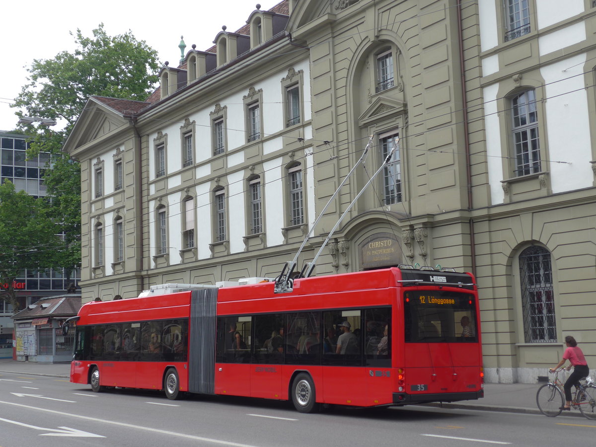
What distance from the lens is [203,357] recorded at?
2017 cm

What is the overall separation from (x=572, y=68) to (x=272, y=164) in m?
13.4

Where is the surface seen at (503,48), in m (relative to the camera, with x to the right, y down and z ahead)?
(5.64, -4.78, 21.48)

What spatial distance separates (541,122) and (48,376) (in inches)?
1051

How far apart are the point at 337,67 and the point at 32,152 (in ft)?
92.4

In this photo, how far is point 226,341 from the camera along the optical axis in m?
19.4

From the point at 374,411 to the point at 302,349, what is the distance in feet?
6.75

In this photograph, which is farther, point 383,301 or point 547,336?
point 547,336

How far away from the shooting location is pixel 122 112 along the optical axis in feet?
132

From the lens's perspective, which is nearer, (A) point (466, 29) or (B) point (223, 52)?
(A) point (466, 29)

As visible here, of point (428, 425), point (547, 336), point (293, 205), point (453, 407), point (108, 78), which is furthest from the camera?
point (108, 78)

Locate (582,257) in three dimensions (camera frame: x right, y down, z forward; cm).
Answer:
(703, 84, 1938)

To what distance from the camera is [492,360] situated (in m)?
21.3

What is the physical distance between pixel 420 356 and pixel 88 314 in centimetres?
1456

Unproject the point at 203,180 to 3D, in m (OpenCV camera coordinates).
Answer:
(-4.20, -1.91, 34.81)

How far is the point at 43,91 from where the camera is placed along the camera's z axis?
48.8 metres

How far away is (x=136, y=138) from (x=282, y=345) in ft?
83.1

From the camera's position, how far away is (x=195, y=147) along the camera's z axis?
116 feet

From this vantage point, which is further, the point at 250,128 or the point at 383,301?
the point at 250,128

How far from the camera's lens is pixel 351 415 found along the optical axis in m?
15.9

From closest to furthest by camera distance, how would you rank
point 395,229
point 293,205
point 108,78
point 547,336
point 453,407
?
1. point 453,407
2. point 547,336
3. point 395,229
4. point 293,205
5. point 108,78

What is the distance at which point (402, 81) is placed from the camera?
81.1ft

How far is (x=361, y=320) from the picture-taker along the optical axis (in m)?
15.3
